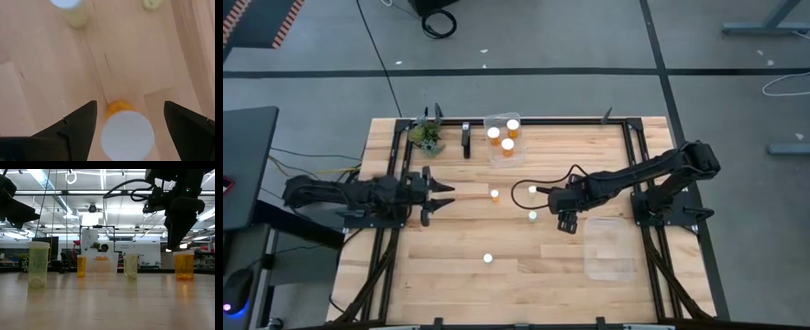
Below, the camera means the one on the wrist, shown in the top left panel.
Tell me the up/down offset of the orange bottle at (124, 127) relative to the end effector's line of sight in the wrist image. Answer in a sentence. Nudge it 1.8 centimeters down.
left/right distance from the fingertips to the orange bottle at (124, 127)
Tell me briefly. Looks like 0.7 centimeters left.
